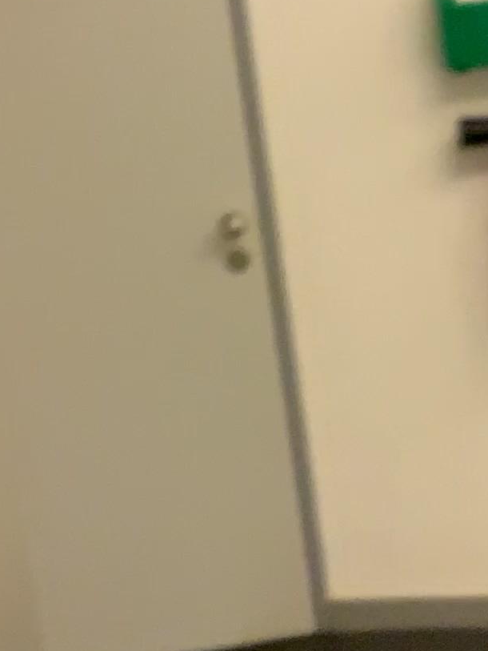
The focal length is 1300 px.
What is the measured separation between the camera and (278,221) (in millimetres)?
2848

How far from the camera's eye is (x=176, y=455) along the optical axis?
2994 millimetres

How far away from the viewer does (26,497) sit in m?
3.01

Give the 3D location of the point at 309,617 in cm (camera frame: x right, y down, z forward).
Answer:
(15, 68, 312)

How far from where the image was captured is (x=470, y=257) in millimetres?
2793

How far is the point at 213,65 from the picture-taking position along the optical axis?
2758 millimetres

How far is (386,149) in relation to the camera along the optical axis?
9.03ft

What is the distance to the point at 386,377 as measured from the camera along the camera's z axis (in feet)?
9.54

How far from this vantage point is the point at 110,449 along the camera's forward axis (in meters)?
2.98

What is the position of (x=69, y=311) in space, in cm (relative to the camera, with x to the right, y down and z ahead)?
(-38, -3, 289)

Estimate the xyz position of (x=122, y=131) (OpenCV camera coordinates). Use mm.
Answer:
(-258, -414, 2787)

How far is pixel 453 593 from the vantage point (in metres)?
3.05
